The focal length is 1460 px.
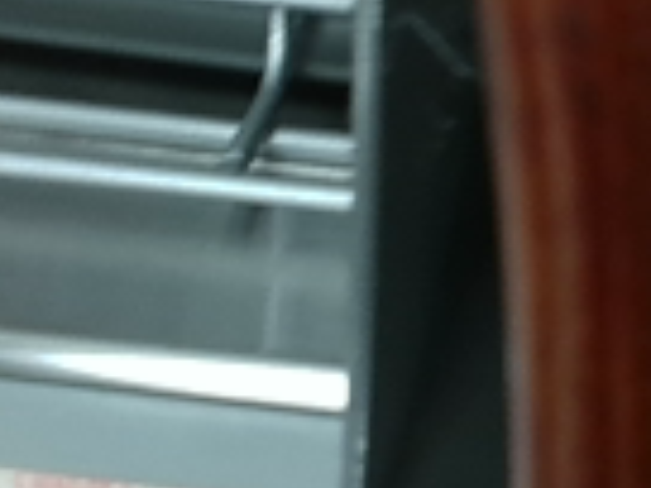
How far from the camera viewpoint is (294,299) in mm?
193

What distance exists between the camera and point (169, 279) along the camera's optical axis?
0.197 meters

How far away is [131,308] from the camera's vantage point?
19.1 centimetres

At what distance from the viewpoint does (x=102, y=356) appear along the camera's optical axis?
18.2 cm

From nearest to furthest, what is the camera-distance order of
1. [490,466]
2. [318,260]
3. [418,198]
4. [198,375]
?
[418,198] < [490,466] < [198,375] < [318,260]

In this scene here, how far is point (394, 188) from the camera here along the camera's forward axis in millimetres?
128

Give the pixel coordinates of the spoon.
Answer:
[629, 193]

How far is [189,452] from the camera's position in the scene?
188mm

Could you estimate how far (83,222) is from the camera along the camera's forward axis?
0.693ft

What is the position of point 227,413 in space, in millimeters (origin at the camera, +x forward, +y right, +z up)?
(184, -12, -21)

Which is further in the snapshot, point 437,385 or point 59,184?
point 59,184

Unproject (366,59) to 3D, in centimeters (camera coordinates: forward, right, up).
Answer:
(11.5, 0.3, 1.5)

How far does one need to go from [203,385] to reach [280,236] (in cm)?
3.2

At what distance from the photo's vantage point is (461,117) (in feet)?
0.496

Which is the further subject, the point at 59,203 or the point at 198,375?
the point at 59,203

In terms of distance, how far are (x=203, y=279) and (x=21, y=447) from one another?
3.1 cm

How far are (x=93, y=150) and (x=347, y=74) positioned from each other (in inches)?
1.78

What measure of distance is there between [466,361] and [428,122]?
0.045 metres
